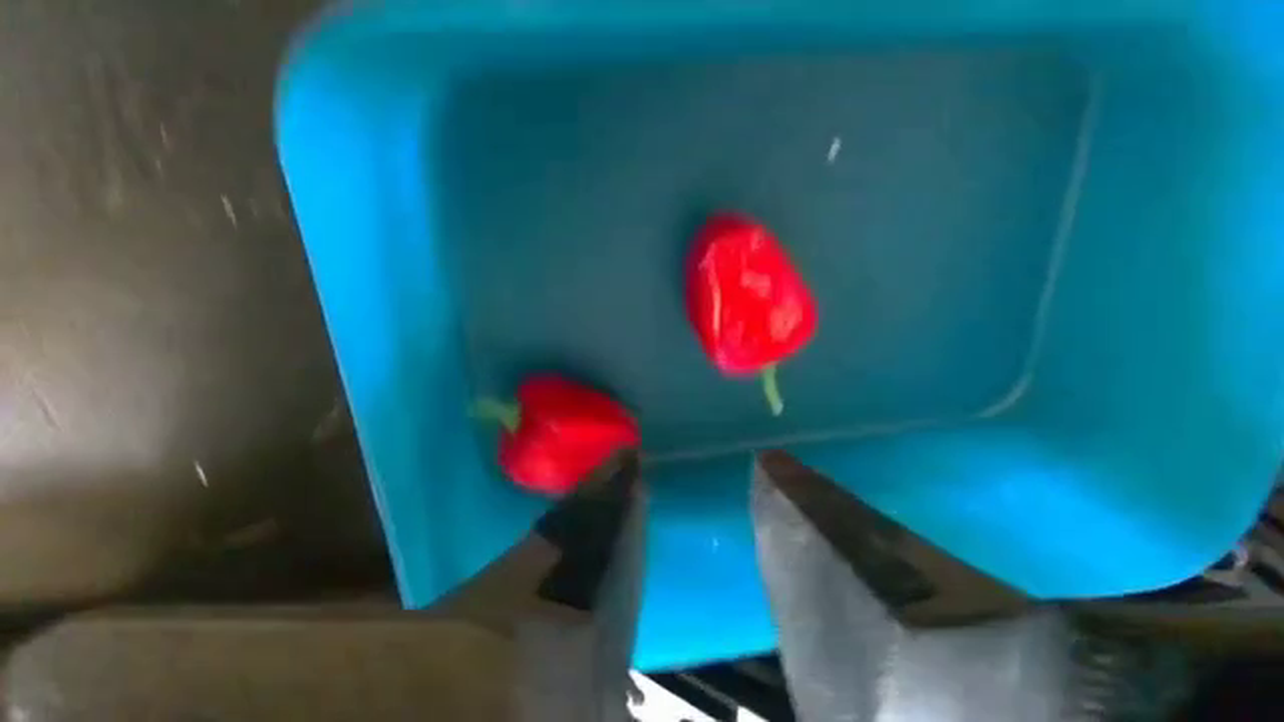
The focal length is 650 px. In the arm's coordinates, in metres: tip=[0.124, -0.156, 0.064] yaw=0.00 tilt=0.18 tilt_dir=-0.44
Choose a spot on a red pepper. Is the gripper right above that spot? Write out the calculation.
Red pepper: pixel (751, 303)
Going straight down, the gripper lands at: (640, 323)
Error right in the image ≈ 0.027 m
Error up in the image ≈ 0.008 m
Image right, in the arm's axes = (cos(yaw), sin(yaw)) = (cos(0.00), sin(0.00)) = (1.000, 0.000)
Image up, in the arm's axes = (-sin(yaw), cos(yaw)) = (0.000, 1.000)
Move = error right × image right + error up × image up = 0.027 × (1.000, 0.000) + 0.008 × (0.000, 1.000) = (0.027, 0.008) m
Target = tip + move = (0.124, -0.156) + (0.027, 0.008) = (0.151, -0.148) m
Length of the move = √(0.027² + 0.008²) = 0.028 m
Lined up (within 0.02 m)? 0.028 ≥ 0.02, so no
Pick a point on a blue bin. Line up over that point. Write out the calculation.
Blue bin: pixel (1000, 157)
Going straight down, the gripper lands at: (640, 323)
Error right in the image ≈ 0.098 m
Error up in the image ≈ 0.042 m
Image right, in the arm's axes = (cos(yaw), sin(yaw)) = (cos(0.00), sin(0.00)) = (1.000, 0.000)
Image up, in the arm's axes = (-sin(yaw), cos(yaw)) = (0.000, 1.000)
Move = error right × image right + error up × image up = 0.098 × (1.000, 0.000) + 0.042 × (0.000, 1.000) = (0.098, 0.042) m
Target = tip + move = (0.124, -0.156) + (0.098, 0.042) = (0.222, -0.114) m
Length of the move = √(0.098² + 0.042²) = 0.107 m
Lined up before the move (within 0.02 m)? 0.107 ≥ 0.02, so no
